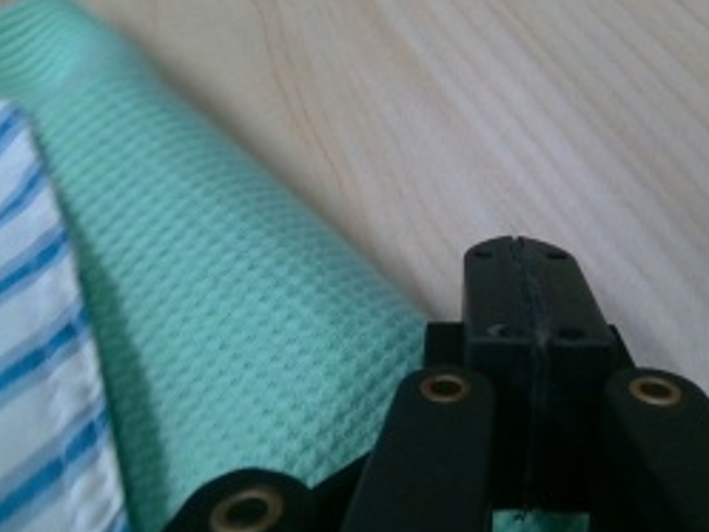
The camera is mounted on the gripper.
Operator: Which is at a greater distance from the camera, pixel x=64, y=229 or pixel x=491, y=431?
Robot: Pixel x=64, y=229.
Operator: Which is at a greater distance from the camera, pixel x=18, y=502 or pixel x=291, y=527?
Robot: Pixel x=18, y=502.
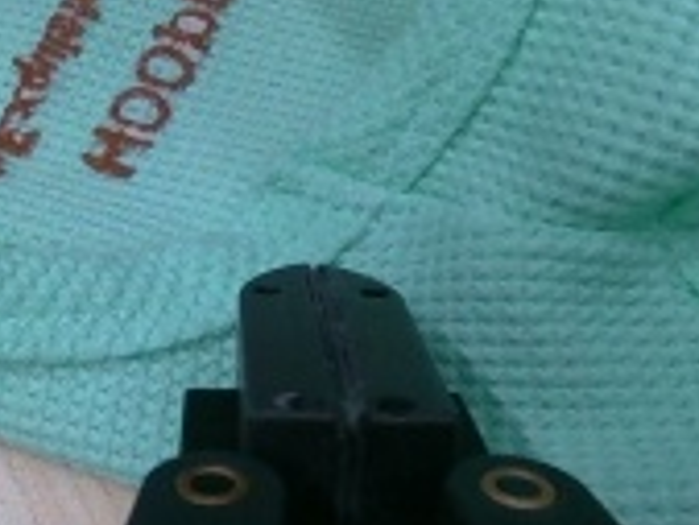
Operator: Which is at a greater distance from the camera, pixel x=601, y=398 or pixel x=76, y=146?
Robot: Pixel x=76, y=146.
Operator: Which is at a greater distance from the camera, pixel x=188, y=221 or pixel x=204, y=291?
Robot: Pixel x=188, y=221.
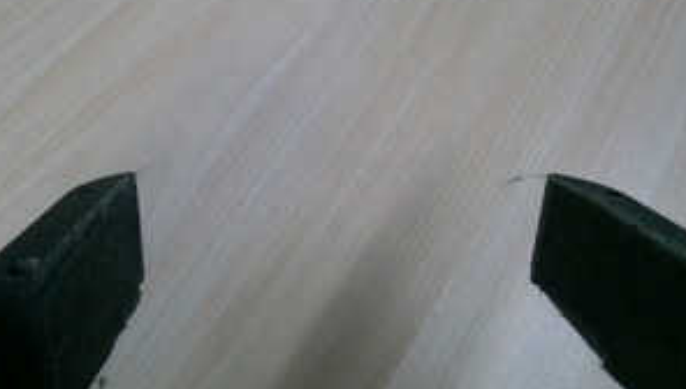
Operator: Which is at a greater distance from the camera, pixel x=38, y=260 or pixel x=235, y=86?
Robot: Pixel x=235, y=86.
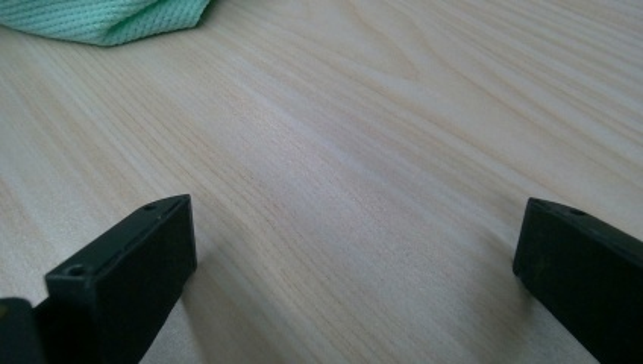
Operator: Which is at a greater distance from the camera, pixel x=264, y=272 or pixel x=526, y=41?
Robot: Pixel x=526, y=41.
